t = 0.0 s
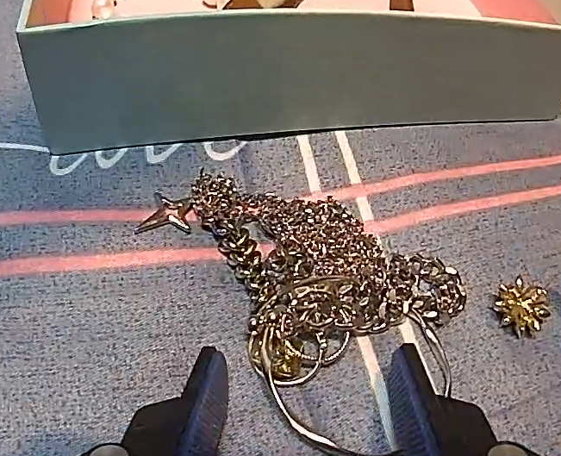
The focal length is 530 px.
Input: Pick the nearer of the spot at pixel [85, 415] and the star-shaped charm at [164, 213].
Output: The spot at pixel [85, 415], I think.
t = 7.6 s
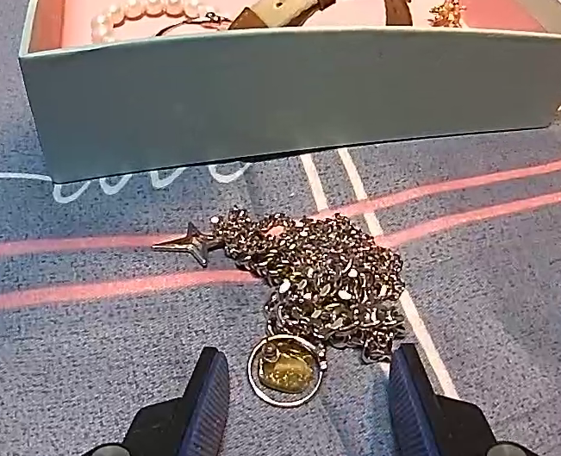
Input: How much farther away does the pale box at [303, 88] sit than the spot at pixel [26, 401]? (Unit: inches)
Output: Looks like 1.6 inches.
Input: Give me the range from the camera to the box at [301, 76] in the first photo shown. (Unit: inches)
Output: Looks like 6.0 inches.
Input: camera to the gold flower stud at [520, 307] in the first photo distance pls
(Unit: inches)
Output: I'd estimate 5.7 inches.
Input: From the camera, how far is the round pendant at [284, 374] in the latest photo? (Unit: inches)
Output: Approximately 5.0 inches.
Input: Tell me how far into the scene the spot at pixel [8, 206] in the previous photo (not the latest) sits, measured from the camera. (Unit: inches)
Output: 5.6 inches.
